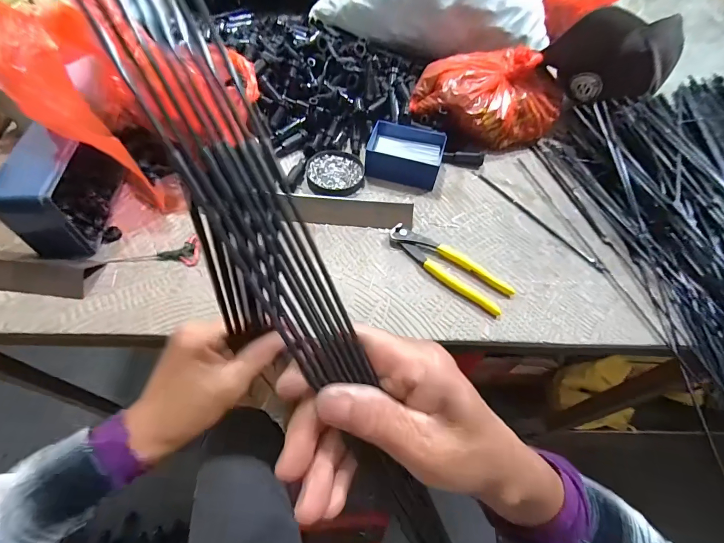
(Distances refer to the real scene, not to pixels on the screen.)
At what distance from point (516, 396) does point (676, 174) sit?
2.442 feet

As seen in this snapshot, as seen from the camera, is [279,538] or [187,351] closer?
[187,351]

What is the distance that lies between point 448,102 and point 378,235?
0.241 metres

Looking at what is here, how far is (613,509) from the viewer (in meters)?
0.226

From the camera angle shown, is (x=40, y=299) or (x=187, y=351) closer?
(x=187, y=351)

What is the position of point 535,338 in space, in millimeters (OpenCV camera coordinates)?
(200, 77, 409)

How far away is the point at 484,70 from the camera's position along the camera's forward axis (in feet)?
1.907

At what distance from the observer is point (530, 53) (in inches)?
22.00

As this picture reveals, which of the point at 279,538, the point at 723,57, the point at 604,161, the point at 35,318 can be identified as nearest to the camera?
the point at 35,318

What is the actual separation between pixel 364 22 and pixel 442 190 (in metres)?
0.446

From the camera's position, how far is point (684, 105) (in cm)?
55.4

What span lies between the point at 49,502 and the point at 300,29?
86.3 centimetres

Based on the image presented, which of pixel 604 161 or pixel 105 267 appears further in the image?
pixel 604 161

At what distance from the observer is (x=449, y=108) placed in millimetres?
542

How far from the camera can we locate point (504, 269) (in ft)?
1.528

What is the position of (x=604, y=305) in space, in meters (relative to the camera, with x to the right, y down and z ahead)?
(0.302, 0.043, 0.444)

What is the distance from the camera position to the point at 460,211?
1.706 feet

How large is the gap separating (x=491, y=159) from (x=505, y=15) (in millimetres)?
306

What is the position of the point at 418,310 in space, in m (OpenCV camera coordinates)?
(0.066, 0.046, 0.418)

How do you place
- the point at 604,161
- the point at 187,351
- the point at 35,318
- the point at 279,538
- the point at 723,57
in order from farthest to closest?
the point at 723,57, the point at 604,161, the point at 279,538, the point at 35,318, the point at 187,351

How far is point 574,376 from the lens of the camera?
102.7 cm

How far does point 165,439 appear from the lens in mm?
226

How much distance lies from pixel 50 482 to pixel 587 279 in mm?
547
